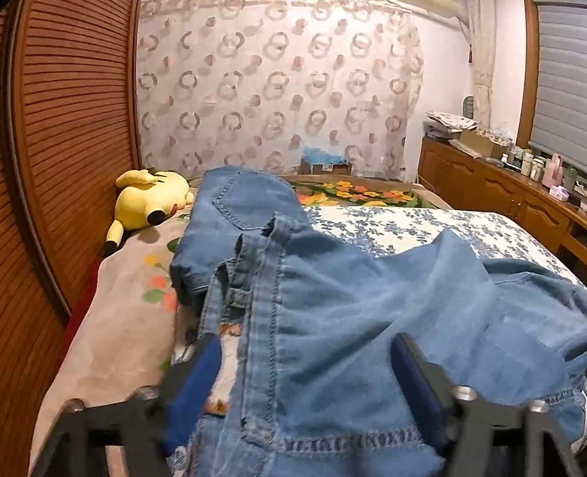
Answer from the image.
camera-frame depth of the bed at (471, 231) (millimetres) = 449
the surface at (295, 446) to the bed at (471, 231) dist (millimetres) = 488
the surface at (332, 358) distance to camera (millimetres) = 153
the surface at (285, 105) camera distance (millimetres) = 1878
